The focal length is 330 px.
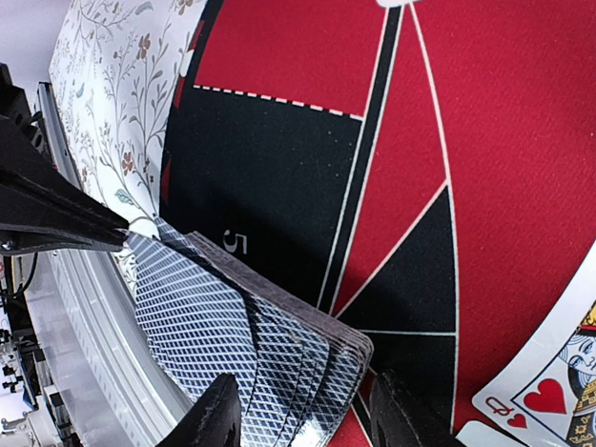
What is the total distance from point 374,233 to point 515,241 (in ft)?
0.132

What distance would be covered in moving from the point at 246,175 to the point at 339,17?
0.067 m

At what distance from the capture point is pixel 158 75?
0.526ft

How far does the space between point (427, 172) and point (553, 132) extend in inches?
1.44

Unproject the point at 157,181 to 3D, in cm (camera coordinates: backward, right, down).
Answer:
(-16.3, -7.5, -2.2)

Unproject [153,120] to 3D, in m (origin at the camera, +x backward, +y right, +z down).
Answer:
(-0.164, -0.082, -0.058)

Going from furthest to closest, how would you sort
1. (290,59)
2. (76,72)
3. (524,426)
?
(76,72)
(290,59)
(524,426)

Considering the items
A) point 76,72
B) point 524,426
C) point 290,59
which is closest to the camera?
point 524,426

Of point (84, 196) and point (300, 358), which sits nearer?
point (300, 358)

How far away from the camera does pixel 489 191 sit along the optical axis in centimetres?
7.3

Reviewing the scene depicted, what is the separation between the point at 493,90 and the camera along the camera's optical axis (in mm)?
70

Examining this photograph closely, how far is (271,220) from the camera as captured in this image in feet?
0.377

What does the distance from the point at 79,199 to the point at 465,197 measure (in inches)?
5.49

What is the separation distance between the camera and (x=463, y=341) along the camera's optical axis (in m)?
0.078

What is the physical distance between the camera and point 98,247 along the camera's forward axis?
0.127 m

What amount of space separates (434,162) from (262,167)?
0.060 m

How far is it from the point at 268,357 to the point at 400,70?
3.73 inches

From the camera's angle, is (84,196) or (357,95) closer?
(357,95)

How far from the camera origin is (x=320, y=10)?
0.097m

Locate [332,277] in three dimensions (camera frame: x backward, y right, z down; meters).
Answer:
(-0.102, 0.011, 0.017)

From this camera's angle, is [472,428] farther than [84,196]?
No

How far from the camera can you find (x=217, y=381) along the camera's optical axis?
0.084m

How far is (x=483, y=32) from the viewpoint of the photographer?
68mm
